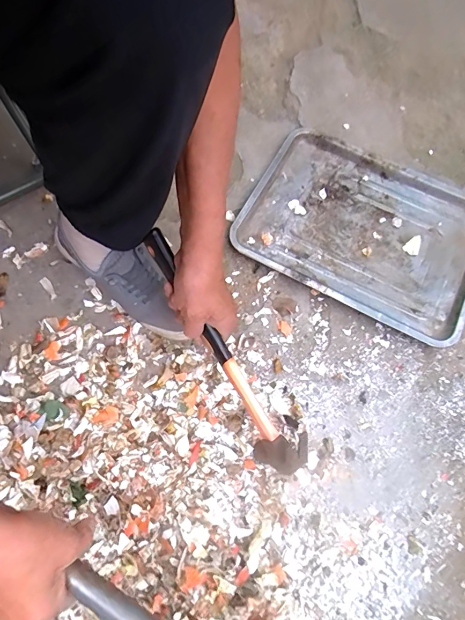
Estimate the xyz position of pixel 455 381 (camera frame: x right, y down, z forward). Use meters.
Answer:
(0.349, 0.111, 0.600)

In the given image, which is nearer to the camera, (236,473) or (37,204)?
(236,473)

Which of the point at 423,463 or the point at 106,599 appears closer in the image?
the point at 106,599

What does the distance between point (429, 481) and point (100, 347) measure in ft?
1.69

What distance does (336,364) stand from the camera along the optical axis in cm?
59.3

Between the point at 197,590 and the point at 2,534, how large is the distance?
0.28m

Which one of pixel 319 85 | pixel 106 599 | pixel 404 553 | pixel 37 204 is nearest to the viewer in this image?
pixel 106 599

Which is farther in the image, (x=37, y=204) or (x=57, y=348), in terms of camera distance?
(x=37, y=204)

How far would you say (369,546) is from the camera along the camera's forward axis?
512mm

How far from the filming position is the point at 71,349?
1.844ft

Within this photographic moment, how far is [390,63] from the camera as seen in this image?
860 millimetres

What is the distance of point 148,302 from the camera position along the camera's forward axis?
1.789ft

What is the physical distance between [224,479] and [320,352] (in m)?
0.23

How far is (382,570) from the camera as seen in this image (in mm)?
504

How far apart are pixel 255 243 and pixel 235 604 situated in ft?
1.65

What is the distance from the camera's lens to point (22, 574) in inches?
11.72

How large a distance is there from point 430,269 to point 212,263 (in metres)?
0.44

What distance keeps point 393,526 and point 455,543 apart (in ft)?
0.29

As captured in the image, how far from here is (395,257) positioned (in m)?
0.67

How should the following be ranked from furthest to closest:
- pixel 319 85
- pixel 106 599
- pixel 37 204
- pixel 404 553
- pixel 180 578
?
pixel 319 85, pixel 37 204, pixel 404 553, pixel 180 578, pixel 106 599

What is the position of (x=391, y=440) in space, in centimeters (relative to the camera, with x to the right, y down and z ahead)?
(23.4, 19.2, 56.3)

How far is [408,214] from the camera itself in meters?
0.70

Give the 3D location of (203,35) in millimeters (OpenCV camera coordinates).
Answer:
(-17, -163, 232)
